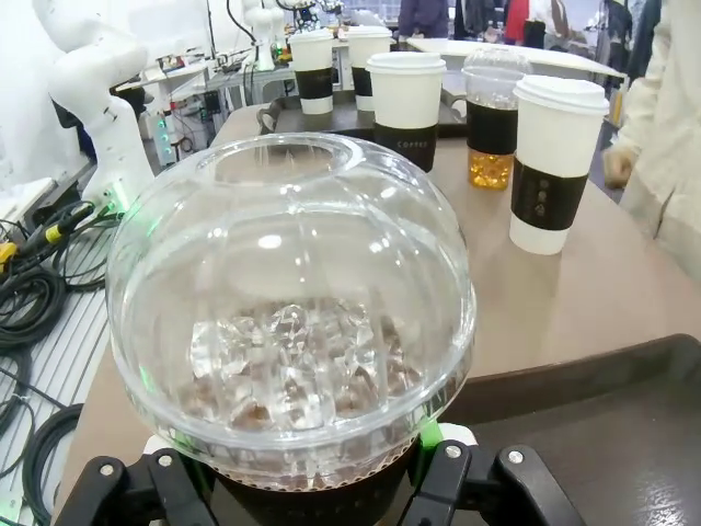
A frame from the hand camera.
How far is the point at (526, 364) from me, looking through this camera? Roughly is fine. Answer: approx. 27 centimeters
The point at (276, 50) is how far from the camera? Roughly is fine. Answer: approx. 230 centimeters
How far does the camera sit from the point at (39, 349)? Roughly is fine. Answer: approx. 49 centimeters
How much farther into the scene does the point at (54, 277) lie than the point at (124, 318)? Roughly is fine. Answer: approx. 50 centimeters
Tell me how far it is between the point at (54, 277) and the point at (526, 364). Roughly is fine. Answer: approx. 75 centimeters
